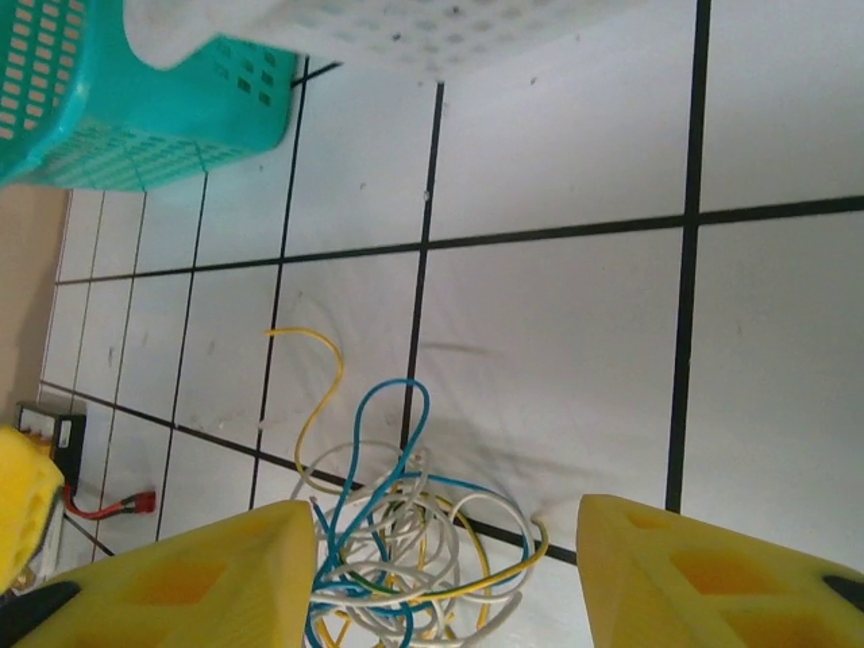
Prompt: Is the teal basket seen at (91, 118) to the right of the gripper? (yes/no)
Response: No

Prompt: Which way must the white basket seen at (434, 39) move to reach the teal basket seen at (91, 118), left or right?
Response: Left

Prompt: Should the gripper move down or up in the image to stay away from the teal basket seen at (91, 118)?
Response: Down

